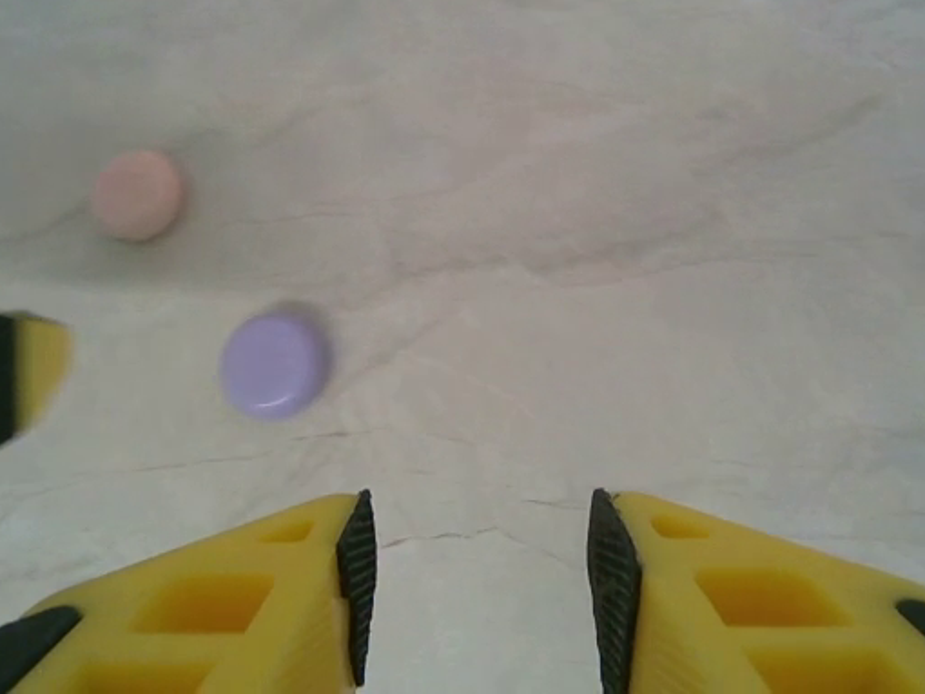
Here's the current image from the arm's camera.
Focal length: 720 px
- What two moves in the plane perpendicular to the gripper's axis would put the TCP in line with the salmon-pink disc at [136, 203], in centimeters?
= left: 17.6, down: 6.4
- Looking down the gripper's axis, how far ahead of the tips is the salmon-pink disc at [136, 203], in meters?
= 0.277
